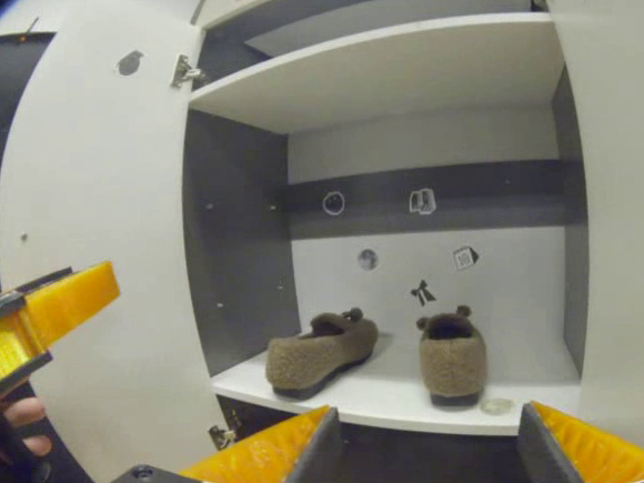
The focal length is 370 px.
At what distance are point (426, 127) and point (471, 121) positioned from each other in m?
0.077

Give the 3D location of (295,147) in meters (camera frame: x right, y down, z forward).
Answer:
(-0.061, -0.214, 0.701)

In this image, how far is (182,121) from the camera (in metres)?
0.484

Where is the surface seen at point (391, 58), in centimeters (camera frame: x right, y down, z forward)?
(6.6, -25.9, 38.3)

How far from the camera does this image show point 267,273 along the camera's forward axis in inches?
24.84

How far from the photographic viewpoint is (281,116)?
23.43 inches

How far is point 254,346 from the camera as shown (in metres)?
0.568

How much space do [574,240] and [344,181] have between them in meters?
0.405

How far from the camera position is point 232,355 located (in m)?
0.520

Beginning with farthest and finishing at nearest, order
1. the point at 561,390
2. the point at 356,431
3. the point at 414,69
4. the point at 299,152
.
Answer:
the point at 299,152
the point at 356,431
the point at 414,69
the point at 561,390

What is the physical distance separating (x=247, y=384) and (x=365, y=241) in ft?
1.092

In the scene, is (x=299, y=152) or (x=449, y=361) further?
(x=299, y=152)

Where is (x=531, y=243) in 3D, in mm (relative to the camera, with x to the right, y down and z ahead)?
(316, -1, 475)

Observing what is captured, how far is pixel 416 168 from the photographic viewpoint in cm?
57.3

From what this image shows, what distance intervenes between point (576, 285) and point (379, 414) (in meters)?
0.318

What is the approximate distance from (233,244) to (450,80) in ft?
1.406

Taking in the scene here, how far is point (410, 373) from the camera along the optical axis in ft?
1.449

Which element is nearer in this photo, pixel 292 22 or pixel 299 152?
pixel 292 22

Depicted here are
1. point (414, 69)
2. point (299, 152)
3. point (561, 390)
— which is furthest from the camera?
point (299, 152)

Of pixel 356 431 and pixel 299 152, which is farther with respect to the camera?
pixel 299 152

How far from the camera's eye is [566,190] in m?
0.414

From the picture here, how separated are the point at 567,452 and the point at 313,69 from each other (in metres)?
0.488

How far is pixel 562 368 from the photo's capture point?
0.360 m
